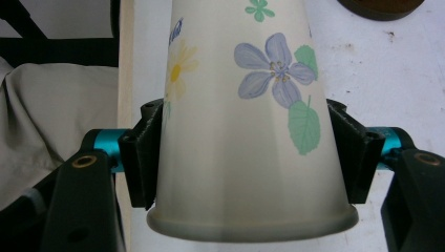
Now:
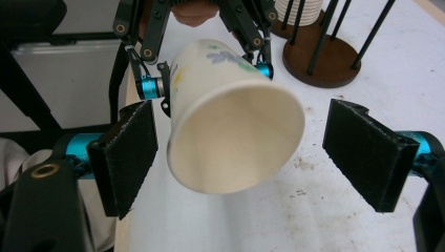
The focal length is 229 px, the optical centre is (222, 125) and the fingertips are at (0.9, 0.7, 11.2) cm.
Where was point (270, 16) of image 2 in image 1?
out of view
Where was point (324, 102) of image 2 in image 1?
[369, 39]
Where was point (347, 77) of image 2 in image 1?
[407, 7]
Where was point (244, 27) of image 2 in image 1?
out of view
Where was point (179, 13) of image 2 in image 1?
out of view
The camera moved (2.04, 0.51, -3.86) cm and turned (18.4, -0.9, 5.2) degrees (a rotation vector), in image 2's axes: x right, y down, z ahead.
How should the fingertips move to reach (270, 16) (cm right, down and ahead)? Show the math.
Same point in image 1: out of view, so can't triangulate
Depth by eye ≈ 16.5 cm
Right of the camera = (x − centre x) × depth / focal length = (270 − 222) × 16.5 / 229 = 3.5 cm
Down from the camera = (y − centre y) × depth / focal length = (16 − 125) × 16.5 / 229 = -7.9 cm
Offset = (right, down, depth) − fingertips = (3.5, -7.9, 16.5) − (0.9, 0.7, 11.2) = (2.6, -8.6, 5.3) cm
Between the fingers? no
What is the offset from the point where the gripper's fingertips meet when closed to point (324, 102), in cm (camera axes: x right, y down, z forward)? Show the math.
Same point in image 1: (369, 39)
Lens distortion: small
With the camera's turn undone = (369, 39) rotated by (-18.4, 0.9, -5.2) degrees = (359, 104)
Disparity in x = 359 − 324 = 35 px
Pixels from centre = 359 − 222 = 137 px
Depth = (focal length × move right − pixels from centre × move ahead) / disparity = (229 × 2.04 − 137 × (-3.86)) / 35 = (467.16 − (-528.82)) / 35 = 995.98 / 35 = 28.5 cm
Right of the camera = (x − centre x) × depth / focal length = (324 − 222) × 28.5 / 229 = 12.7 cm
Down from the camera = (y − centre y) × depth / focal length = (102 − 125) × 28.5 / 229 = -2.9 cm
Offset = (right, down, depth) − fingertips = (12.7, -2.9, 28.5) − (0.9, 0.7, 11.2) = (11.8, -3.6, 17.3) cm
Between the fingers? no
